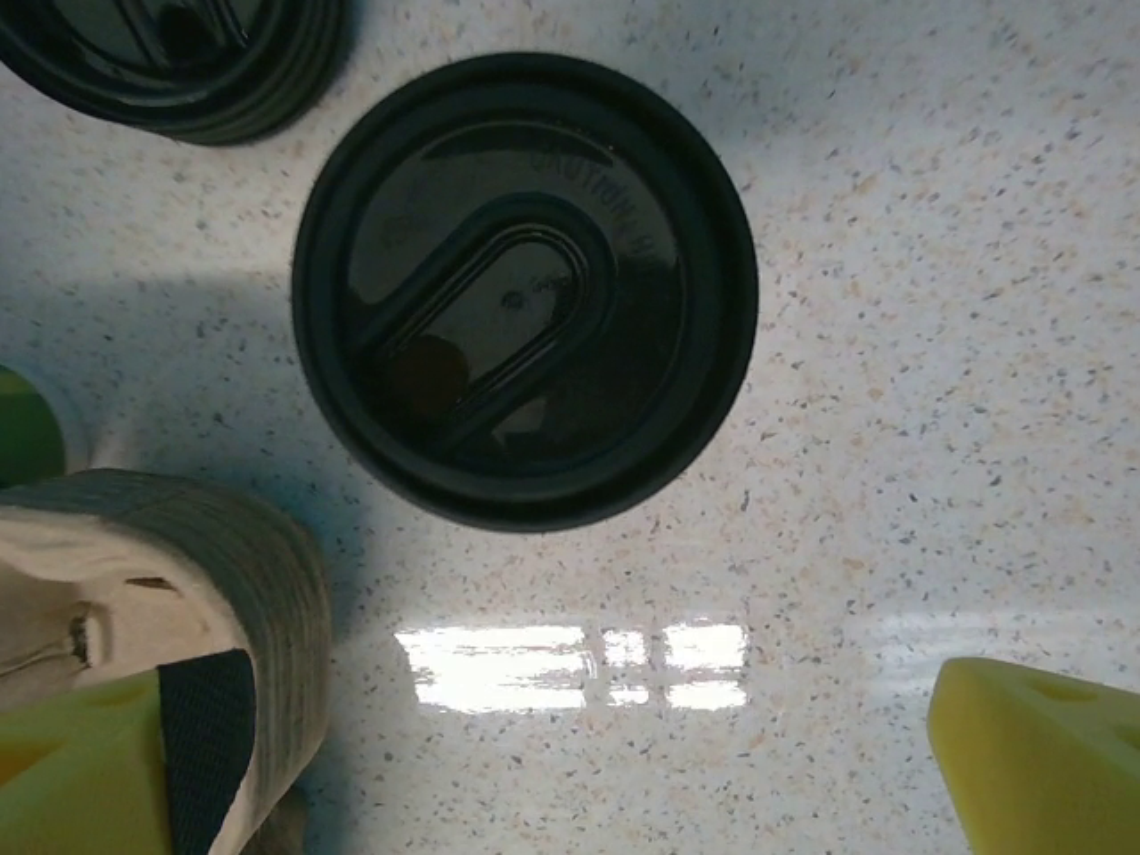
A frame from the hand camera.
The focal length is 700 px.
I'm about to grab the black lid at 524,275. How wide is it?
A) 125 mm B) 82 mm
Answer: B
